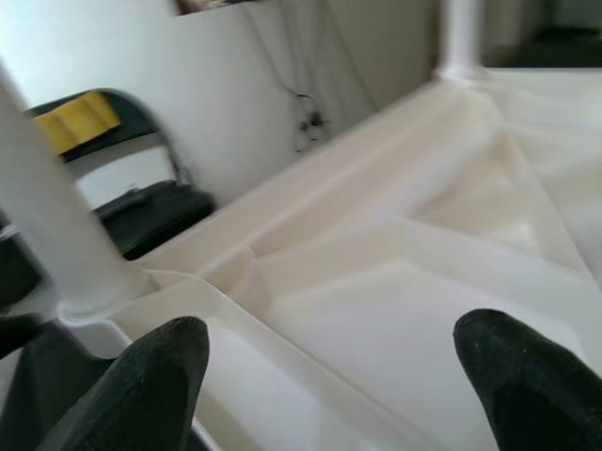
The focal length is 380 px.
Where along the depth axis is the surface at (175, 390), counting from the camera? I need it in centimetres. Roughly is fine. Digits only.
8
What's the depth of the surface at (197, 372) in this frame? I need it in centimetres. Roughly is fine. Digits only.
9
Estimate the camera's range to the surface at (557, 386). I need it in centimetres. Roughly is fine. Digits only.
7
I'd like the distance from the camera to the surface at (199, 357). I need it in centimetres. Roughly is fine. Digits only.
10
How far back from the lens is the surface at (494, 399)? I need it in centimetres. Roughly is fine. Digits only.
8
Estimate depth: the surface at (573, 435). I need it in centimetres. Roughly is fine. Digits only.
7
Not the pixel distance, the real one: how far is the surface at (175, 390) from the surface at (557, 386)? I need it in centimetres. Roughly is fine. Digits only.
7
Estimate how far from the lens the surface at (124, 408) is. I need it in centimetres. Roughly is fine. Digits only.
7
